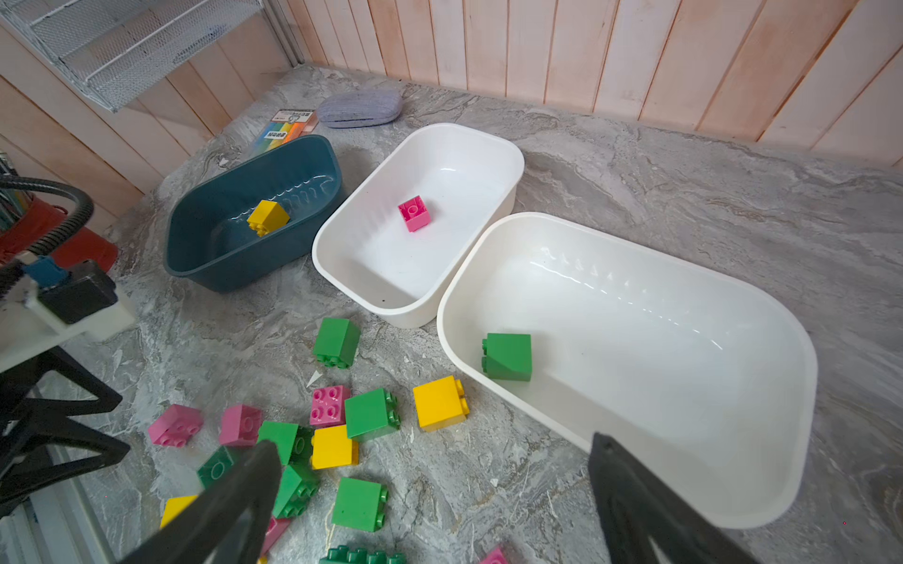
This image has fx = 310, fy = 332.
Question: If a plan requires the green brick located at (340,333) to be right of the gripper in the camera view, is that requirement met?
A. no
B. yes
Answer: A

Question: With y growing downward, would a filter keeping objects whose y is greater than the y of the green brick located at (340,333) keep the green lego located at (371,418)?
A. no
B. yes
Answer: B

